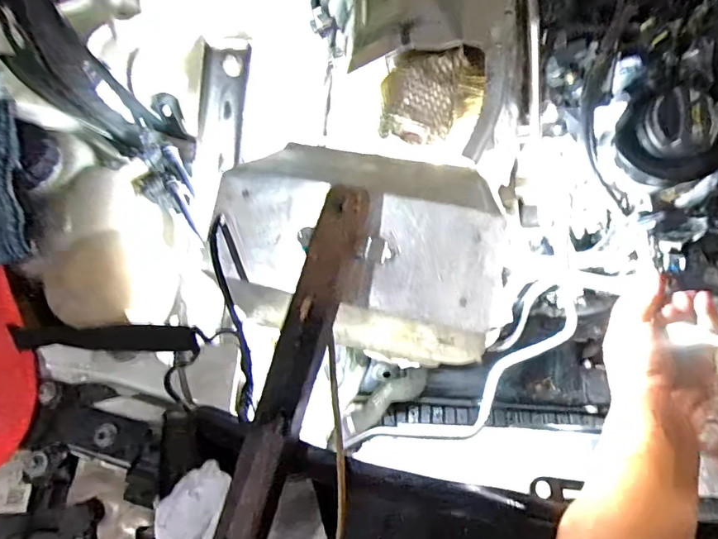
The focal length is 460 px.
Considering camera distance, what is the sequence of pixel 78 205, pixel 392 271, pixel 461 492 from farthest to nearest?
1. pixel 78 205
2. pixel 392 271
3. pixel 461 492

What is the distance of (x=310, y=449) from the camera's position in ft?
1.055

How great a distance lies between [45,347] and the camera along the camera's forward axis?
1.388 feet

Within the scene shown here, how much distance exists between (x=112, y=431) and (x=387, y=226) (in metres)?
0.285

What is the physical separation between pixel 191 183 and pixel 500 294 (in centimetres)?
33.9

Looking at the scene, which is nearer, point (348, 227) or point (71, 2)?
point (348, 227)

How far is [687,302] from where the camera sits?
0.329 meters

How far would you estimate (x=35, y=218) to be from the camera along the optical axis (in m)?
0.440

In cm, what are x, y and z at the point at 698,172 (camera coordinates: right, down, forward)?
(26.0, -7.4, 33.0)

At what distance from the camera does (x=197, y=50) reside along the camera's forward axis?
1.649ft

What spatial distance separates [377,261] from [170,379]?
7.94 inches

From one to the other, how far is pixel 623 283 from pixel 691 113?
0.648 feet

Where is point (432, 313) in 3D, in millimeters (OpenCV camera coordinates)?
(56, 33, 344)

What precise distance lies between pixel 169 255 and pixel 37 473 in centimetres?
21.9

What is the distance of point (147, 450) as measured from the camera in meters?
0.386

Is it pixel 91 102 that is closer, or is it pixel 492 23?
pixel 492 23

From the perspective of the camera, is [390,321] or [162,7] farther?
[162,7]

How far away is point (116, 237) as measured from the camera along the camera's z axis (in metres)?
0.454

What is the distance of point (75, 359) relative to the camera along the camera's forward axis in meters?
0.420

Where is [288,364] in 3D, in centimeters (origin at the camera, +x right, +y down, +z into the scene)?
(-4.6, 6.4, 31.6)

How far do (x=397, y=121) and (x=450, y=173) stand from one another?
0.225 feet

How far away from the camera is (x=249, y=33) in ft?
1.631

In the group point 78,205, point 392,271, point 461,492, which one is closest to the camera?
point 461,492
